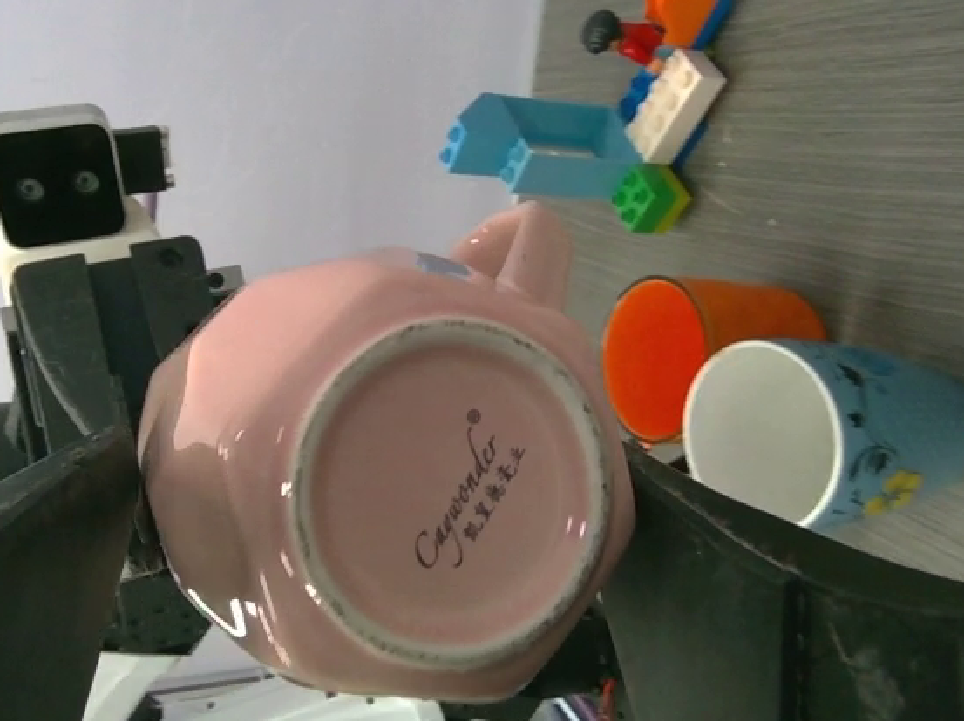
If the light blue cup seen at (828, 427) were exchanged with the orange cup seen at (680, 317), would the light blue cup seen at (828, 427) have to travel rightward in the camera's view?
no
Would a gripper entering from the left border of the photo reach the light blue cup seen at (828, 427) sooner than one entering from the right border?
no
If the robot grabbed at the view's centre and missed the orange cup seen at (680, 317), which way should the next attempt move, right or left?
right
